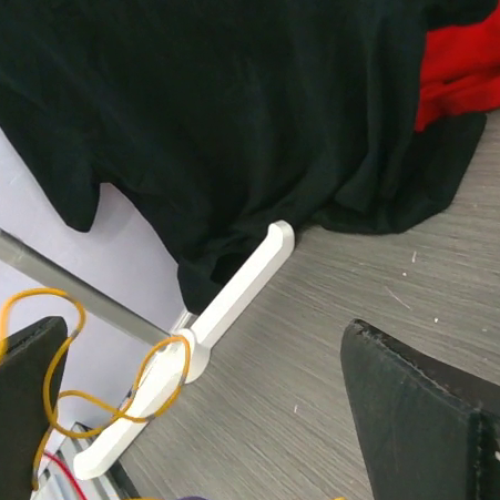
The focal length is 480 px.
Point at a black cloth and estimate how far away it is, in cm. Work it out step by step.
Position in the image: (231, 105)
Edges: (21, 156), (471, 156)
Apparent size = 471 - 21 = 450 px
Physical size ≈ 46.0 cm
Depth = focal length × physical size / apparent size = 480 × 46.0 / 450 = 49.1 cm
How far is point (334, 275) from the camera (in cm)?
46.9
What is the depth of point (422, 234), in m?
0.420
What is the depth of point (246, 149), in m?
0.511
